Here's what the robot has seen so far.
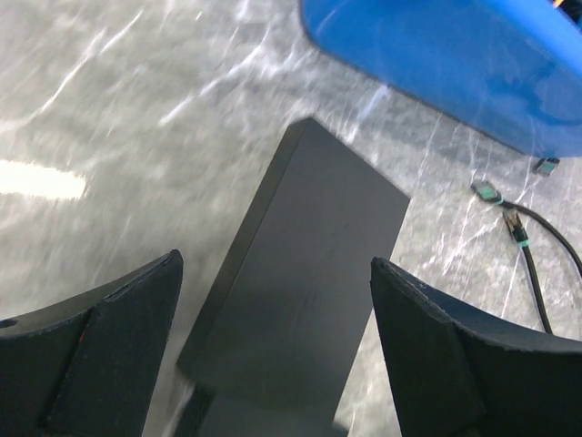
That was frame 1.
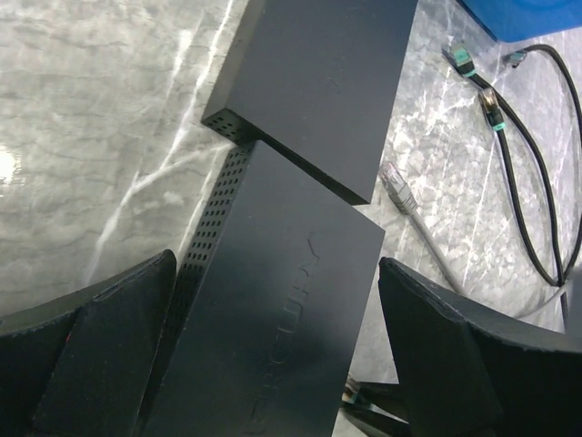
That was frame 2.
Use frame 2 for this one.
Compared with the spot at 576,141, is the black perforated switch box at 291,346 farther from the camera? No.
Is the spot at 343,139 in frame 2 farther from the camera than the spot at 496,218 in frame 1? No.
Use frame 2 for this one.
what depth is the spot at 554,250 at 49.4 cm.
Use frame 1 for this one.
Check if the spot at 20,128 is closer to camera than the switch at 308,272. Yes.
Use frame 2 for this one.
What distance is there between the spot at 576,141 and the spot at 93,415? 75.0 cm.
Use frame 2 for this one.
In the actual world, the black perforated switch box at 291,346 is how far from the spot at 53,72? 14.6 cm.
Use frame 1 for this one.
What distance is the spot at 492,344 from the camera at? 6.2 cm.
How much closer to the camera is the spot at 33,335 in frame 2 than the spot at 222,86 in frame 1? 13.8 cm.
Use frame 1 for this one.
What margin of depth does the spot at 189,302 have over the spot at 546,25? 4.3 cm.
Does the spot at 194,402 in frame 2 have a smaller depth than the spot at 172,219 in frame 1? Yes.
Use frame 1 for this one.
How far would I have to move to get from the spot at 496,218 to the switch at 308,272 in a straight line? 25.7 cm.
